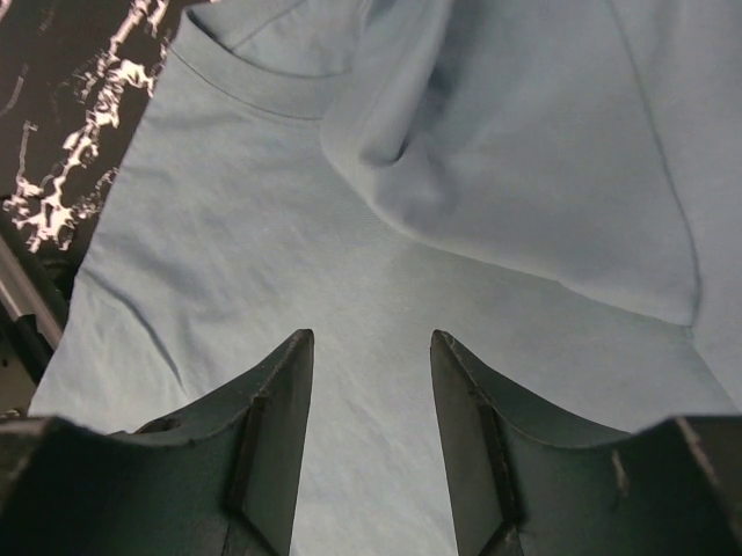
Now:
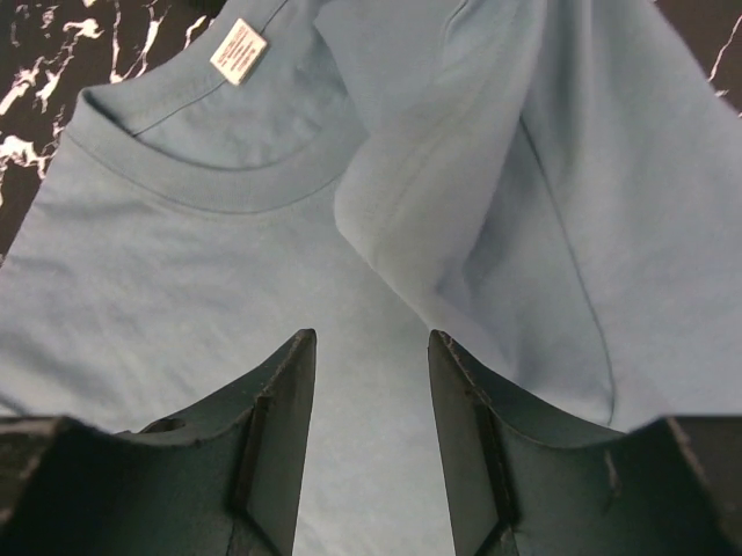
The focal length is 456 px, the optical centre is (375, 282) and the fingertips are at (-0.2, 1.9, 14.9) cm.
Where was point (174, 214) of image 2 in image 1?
[262, 123]
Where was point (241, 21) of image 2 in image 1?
out of view
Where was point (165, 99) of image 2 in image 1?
[257, 13]
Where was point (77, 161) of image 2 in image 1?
[179, 76]
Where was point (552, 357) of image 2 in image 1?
[629, 252]
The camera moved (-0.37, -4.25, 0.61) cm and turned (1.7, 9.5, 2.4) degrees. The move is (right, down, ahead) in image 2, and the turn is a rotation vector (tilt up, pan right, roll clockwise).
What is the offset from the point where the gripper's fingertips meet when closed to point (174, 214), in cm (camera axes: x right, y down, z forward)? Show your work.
Match in image 1: (262, 123)
Lens distortion: small
Corrected for the turn = (262, 123) rotated by (-1.7, -9.5, -2.4) degrees = (172, 136)
Disparity in y = 136 − 214 = -78 px
Pixels from centre = 136 − 282 = -146 px
Depth = (focal length × move down − pixels from centre × move ahead) / disparity = (456 × (-4.25) − (-146) × 0.61) / (-78) = (-1938 − (-89.06)) / (-78) = -1848.94 / (-78) = 23.7 cm
Right of the camera = (x − centre x) × depth / focal length = (174 − 375) × 23.7 / 456 = -10.4 cm
Down from the camera = (y − centre y) × depth / focal length = (214 − 282) × 23.7 / 456 = -3.5 cm
Offset = (right, down, depth) − fingertips = (-10.4, -3.5, 23.7) − (-0.2, 1.9, 14.9) = (-10.2, -5.4, 8.8) cm
Would closing now pinch that exact spot? no
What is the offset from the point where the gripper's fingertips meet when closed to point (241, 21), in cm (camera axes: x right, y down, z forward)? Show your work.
Match in image 1: out of view, so can't triangulate
Depth ≈ 21.5 cm
Right of the camera ≈ -6.4 cm
Down from the camera ≈ -12.5 cm
Offset = (right, down, depth) − fingertips = (-6.4, -12.5, 21.5) − (-0.2, 1.9, 14.9) = (-6.2, -14.4, 6.6) cm
Would closing now pinch that exact spot? no
